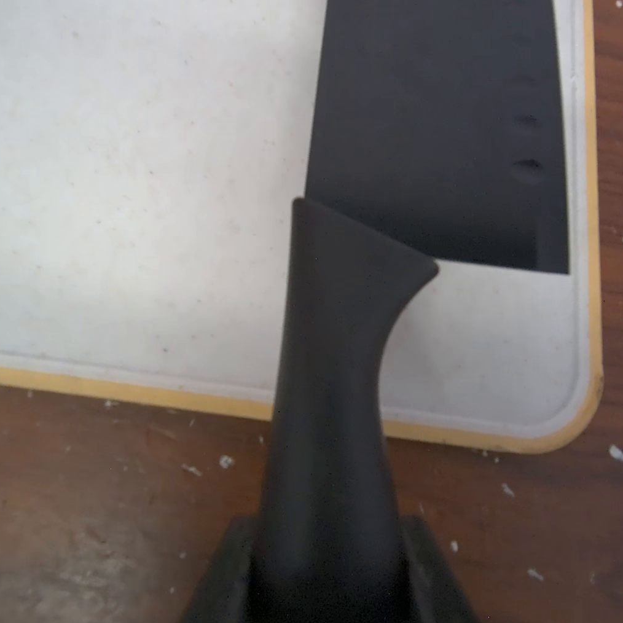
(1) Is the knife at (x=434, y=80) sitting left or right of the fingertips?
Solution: right
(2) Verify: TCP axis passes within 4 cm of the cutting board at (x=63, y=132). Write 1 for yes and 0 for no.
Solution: 0
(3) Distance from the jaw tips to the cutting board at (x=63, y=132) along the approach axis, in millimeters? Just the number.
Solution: 82
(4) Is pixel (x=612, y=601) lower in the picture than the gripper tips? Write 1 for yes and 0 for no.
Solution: 1
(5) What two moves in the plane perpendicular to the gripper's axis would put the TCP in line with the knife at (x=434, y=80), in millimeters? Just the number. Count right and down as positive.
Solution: (43, -85)
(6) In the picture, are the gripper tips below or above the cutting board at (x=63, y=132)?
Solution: below
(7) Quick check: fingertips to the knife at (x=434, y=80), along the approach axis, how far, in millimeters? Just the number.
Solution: 96
